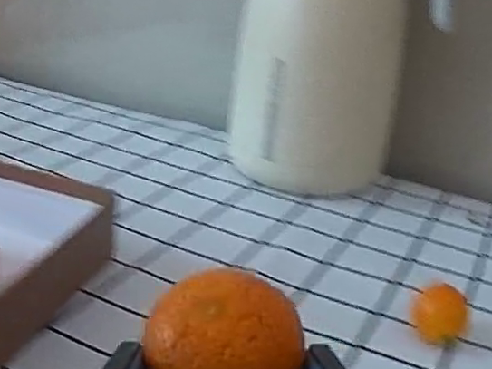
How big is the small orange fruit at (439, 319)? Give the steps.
Physical span ~ 3.3 cm
Endpoints: (439, 283), (439, 344)
Apparent span = 344 - 283 = 61 px
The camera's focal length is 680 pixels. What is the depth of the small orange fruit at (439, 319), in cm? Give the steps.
Distance = focal length * physical span / apparent span = 680 * 3.3 / 61 = 36.8 cm
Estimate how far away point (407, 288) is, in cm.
41.8
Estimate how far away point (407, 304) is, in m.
0.399
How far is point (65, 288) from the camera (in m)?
0.352
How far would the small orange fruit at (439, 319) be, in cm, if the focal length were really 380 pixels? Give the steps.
Distance = focal length * physical span / apparent span = 380 * 3.3 / 61 = 20.6 cm
